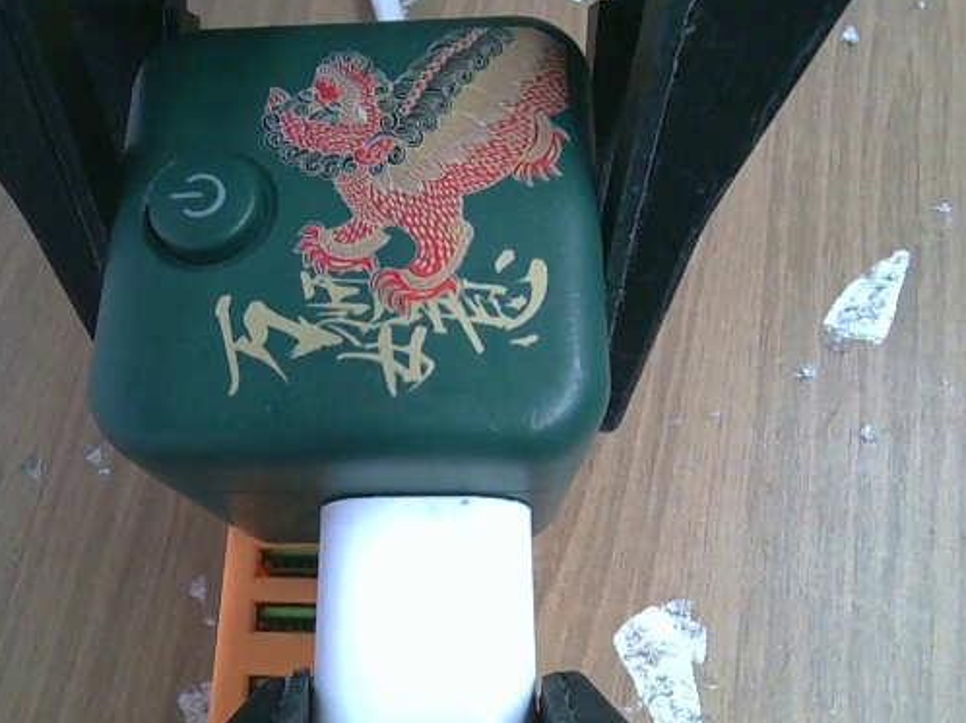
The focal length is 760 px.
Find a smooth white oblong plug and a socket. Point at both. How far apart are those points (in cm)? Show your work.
Smooth white oblong plug: at (425, 658), depth: about 8.5 cm
Socket: at (359, 231), depth: about 8.1 cm
Offset across the image: about 4.7 cm
Depth offset = 8.5 - 8.1 = 0.4 cm
Straight-line distance = sqrt(offset across the image^2 + depth offset^2) = sqrt(4.7^2 + 0.4^2) = 4.7 cm
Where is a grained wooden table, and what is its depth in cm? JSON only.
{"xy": [852, 563], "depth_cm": 15.5}
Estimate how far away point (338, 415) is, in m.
0.076
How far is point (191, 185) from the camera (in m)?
0.082
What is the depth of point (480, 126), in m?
0.084
